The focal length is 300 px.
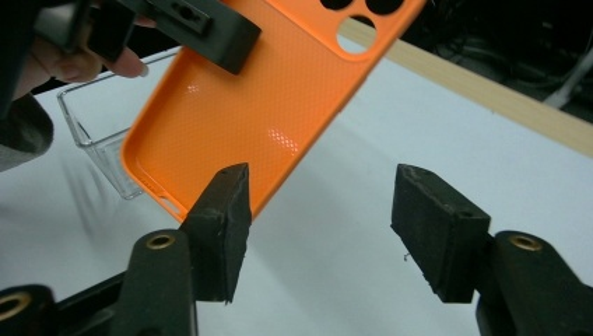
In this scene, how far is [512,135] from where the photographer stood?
0.335 m

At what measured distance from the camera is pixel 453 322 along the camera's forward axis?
21.3 cm

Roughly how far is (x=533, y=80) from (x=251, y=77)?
182.1 centimetres

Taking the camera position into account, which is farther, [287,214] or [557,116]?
[557,116]

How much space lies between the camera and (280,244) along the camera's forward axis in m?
0.257

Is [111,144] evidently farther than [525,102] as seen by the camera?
No

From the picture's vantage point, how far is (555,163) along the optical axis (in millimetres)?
307

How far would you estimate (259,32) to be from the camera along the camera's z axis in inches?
5.16

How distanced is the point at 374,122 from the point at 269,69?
243 millimetres

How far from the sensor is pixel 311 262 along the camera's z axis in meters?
0.245

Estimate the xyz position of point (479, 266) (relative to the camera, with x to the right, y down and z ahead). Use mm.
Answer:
(43, 23, 71)

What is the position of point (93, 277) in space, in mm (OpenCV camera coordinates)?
(-161, 87, 240)

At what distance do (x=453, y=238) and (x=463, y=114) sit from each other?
0.346 m

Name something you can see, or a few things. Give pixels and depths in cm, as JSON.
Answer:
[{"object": "case", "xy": [280, 91], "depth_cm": 13.7}]

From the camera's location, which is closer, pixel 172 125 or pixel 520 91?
pixel 172 125

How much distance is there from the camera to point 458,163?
311 millimetres

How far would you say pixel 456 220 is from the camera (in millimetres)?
68

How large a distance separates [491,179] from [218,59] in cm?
28.6
